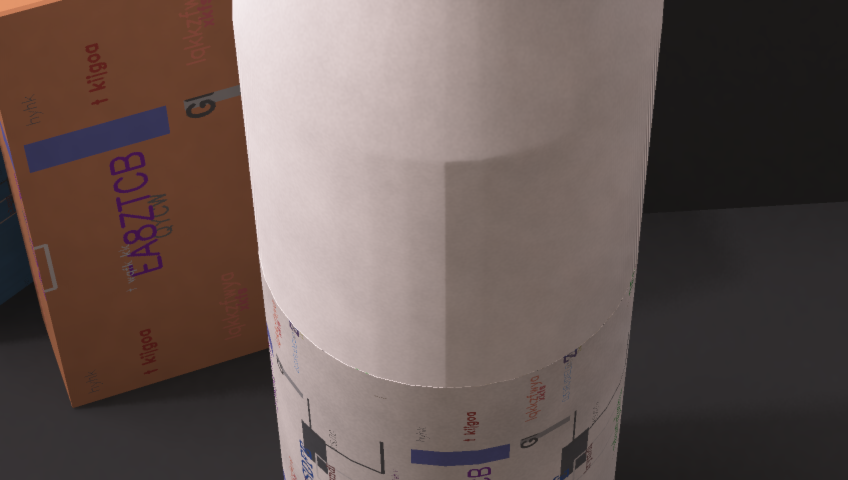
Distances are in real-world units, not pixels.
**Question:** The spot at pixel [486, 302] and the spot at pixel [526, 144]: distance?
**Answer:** 4.9 cm

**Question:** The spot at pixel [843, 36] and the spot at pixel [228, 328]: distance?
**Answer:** 20.2 cm

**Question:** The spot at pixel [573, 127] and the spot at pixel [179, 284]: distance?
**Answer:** 23.7 cm

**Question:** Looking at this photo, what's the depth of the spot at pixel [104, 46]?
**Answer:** 56.3 cm

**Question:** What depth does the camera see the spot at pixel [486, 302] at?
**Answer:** 46.8 cm

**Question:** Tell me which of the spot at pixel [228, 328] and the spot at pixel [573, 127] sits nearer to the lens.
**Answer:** The spot at pixel [573, 127]

